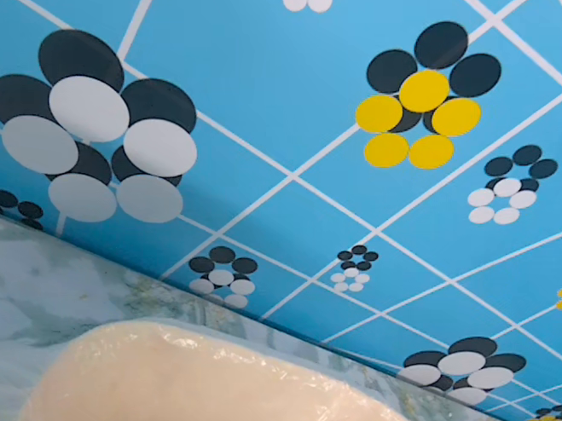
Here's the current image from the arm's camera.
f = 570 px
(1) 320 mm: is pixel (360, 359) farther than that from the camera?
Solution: Yep
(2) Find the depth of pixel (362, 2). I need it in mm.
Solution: 363
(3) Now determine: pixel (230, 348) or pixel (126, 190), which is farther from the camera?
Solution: pixel (126, 190)
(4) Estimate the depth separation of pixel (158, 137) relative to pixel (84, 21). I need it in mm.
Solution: 68
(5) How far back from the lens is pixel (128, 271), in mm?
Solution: 531
